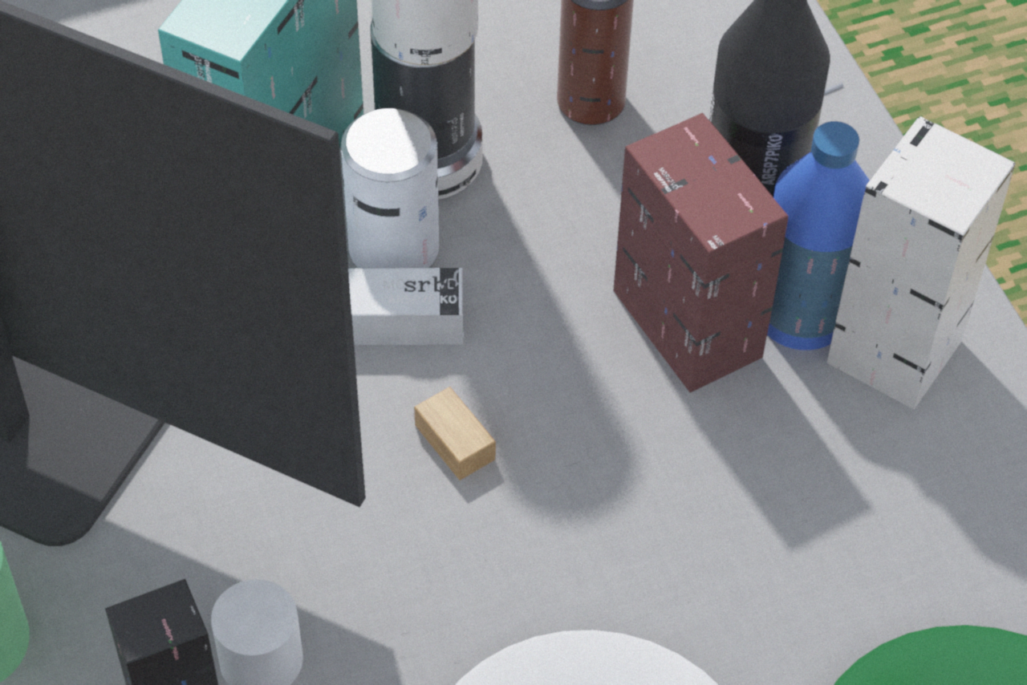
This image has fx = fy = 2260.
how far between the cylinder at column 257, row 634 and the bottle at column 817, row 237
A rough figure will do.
Approximately 45 centimeters.
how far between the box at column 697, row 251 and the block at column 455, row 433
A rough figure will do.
Approximately 21 centimeters.
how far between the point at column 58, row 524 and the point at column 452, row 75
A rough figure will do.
Approximately 41 centimeters.
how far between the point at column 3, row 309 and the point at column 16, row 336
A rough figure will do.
Approximately 3 centimeters.
